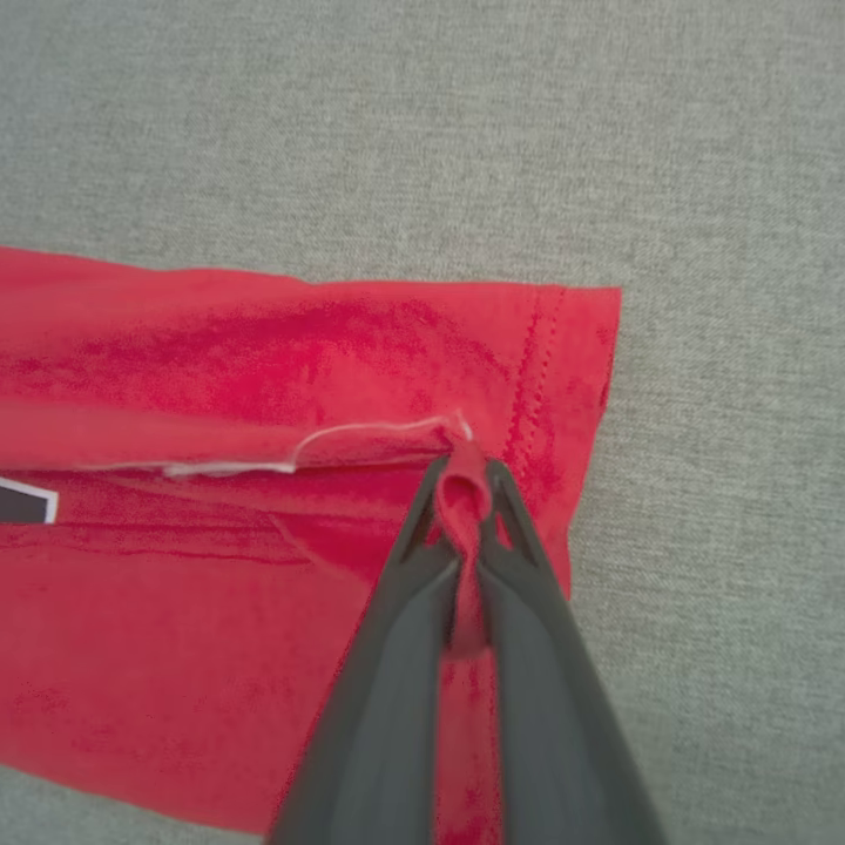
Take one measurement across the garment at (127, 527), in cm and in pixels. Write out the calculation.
Physical size ~ 13.9 cm
Edges: (101, 792), (154, 271)
Size in pixels = sqrt((154 - 101)**2 + (792 - 271)**2) = 524 px
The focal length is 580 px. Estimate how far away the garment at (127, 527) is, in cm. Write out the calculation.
Depth = focal length * physical size / size in pixels = 580 * 13.9 / 524 = 15.4 cm
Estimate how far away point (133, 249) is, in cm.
16.9
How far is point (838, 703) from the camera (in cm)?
12.5
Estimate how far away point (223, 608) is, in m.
0.146
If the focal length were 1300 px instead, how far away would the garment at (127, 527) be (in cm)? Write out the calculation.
Depth = focal length * physical size / size in pixels = 1300 * 13.9 / 524 = 34.5 cm
